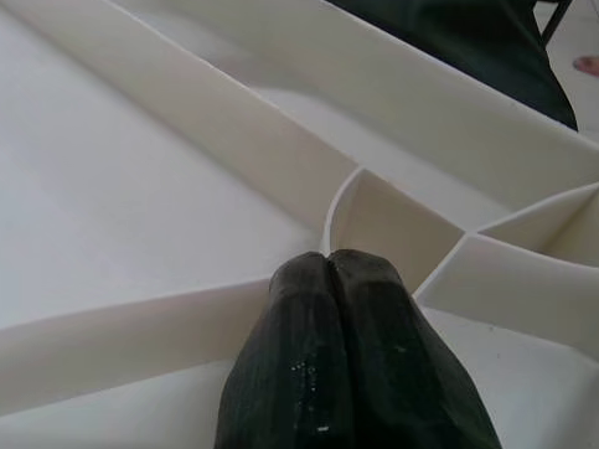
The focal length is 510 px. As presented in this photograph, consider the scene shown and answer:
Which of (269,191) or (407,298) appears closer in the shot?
(407,298)

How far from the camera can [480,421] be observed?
63 millimetres

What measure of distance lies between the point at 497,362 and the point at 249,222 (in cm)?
7.3

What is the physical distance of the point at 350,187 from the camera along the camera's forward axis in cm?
12.0

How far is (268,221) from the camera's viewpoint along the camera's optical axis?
5.36 inches

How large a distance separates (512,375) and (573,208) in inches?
1.75

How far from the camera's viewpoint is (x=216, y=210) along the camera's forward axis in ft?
0.47

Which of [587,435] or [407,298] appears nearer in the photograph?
[407,298]

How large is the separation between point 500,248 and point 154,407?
0.08 m

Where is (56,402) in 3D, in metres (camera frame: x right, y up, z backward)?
(-0.054, -0.040, -0.109)

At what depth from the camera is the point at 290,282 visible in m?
0.07

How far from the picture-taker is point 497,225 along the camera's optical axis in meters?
0.12

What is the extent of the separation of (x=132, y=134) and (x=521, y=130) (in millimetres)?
118

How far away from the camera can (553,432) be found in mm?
112

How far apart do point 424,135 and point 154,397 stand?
4.62 inches

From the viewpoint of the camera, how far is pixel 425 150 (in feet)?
0.57

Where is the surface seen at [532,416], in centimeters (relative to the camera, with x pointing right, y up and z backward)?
(5.3, -4.4, -11.5)

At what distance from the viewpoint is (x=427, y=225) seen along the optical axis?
11.9 cm

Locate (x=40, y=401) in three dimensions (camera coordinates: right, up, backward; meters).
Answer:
(-0.057, -0.039, -0.107)
